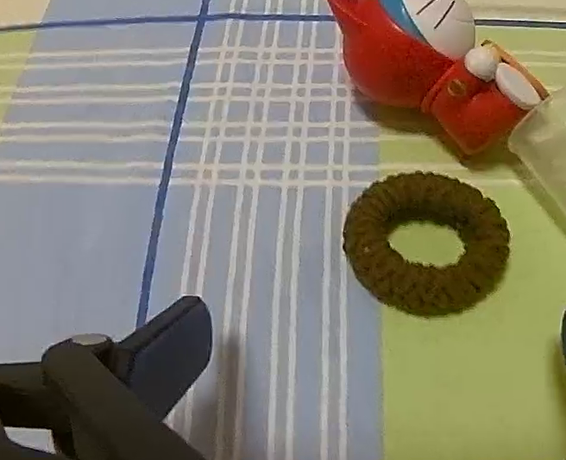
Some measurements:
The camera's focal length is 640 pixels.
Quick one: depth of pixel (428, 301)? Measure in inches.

7.2 in

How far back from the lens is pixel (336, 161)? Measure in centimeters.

21.6 cm

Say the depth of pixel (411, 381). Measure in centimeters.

18.1 cm

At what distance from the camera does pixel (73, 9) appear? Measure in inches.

10.4 in

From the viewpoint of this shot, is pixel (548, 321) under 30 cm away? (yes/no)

Yes

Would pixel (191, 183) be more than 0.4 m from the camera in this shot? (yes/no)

No

